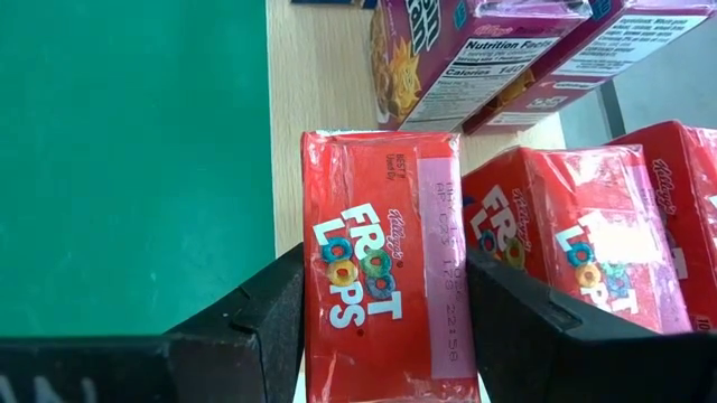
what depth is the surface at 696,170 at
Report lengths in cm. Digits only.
11.3
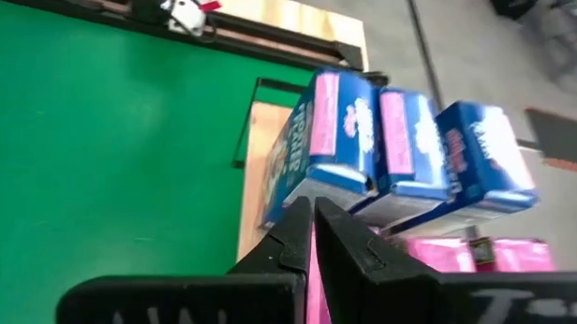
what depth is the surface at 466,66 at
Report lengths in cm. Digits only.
222.7
